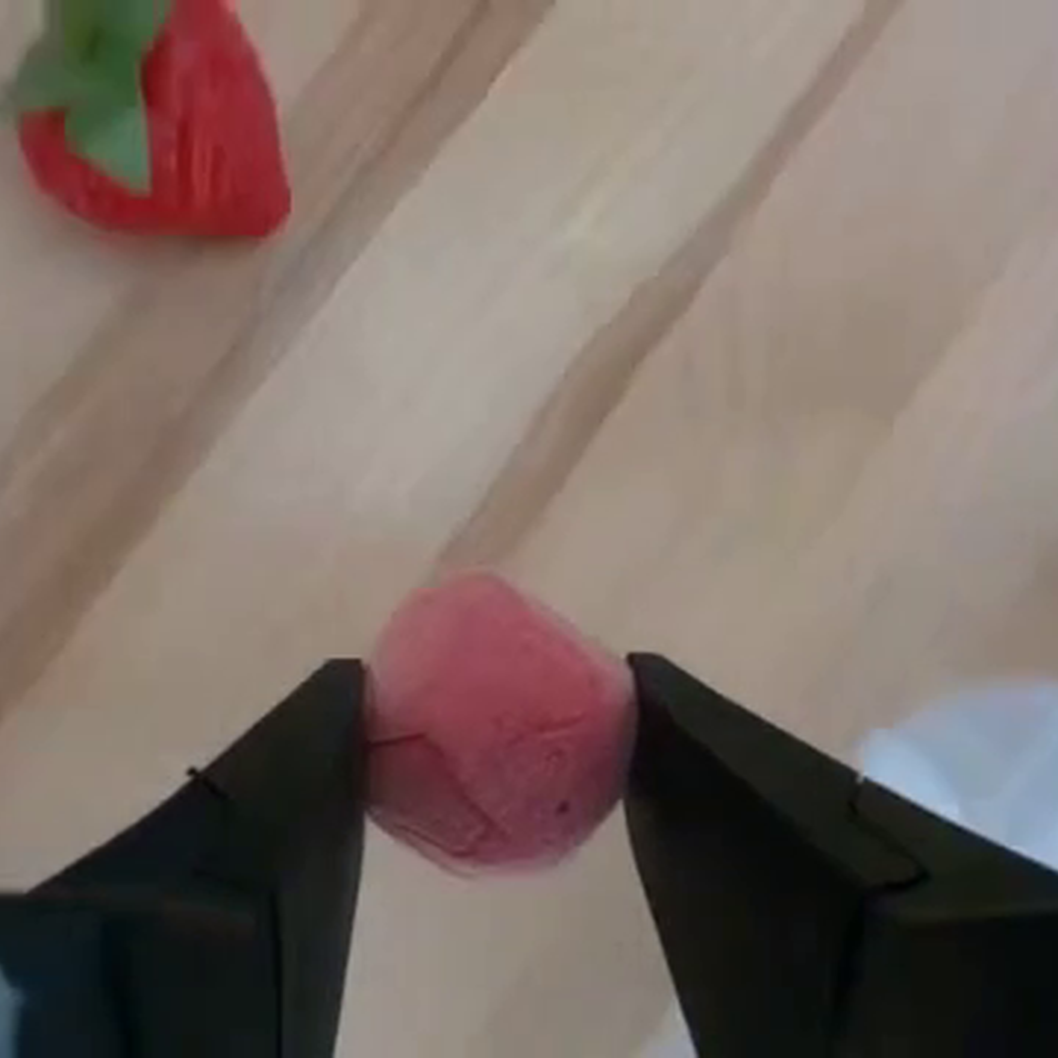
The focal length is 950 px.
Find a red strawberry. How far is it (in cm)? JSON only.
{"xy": [142, 101], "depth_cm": 10.2}
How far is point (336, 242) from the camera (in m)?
0.138
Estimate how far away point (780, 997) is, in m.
0.068
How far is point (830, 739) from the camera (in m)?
0.175
